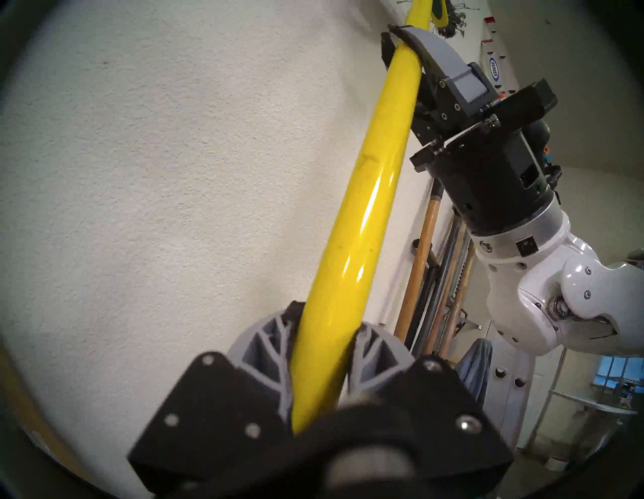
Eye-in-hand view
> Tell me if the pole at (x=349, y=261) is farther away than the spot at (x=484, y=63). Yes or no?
no
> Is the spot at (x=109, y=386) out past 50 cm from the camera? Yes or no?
no
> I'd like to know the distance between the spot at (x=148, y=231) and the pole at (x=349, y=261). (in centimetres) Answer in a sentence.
The actual distance between the spot at (x=148, y=231) and the pole at (x=349, y=261) is close to 24.4 cm.
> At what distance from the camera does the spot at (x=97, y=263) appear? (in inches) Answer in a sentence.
The spot at (x=97, y=263) lies at roughly 8.5 in from the camera.
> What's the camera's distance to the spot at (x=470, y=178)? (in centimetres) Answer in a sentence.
Looking through the camera, the spot at (x=470, y=178) is about 16.8 cm away.
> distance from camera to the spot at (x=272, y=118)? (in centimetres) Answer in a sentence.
The spot at (x=272, y=118) sits 33.1 cm from the camera.
